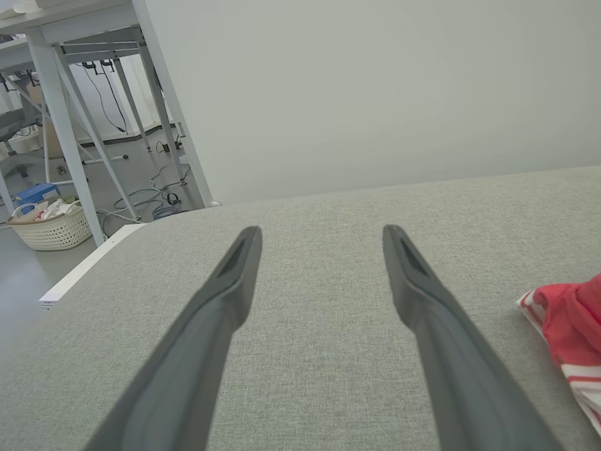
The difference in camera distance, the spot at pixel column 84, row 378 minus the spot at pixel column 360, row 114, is -14.7 inches.
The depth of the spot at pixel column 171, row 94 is 26.6 inches.
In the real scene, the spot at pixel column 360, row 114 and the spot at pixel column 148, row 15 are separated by 18.7 inches, point to point.
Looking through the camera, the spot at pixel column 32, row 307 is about 43.0 inches away.
